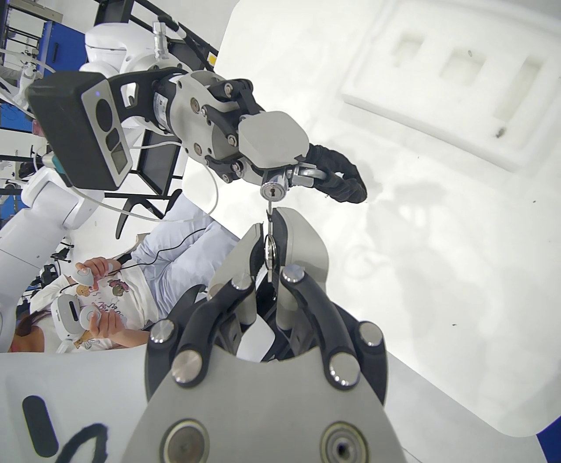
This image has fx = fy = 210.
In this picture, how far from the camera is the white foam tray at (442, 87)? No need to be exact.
309 mm.

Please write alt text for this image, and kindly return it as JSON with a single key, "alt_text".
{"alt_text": "Two robotic grippers meeting over a white table, with a white recessed tray nearby and a seated person in the background."}

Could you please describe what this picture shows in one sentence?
Seen from a camera above a robot gripper, the gripper's jaws hold a small metallic object near a second robotic gripper over a white table, with a shallow white tray to one side and a seated person holding devices in the background.

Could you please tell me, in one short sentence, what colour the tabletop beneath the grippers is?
The tabletop is white.

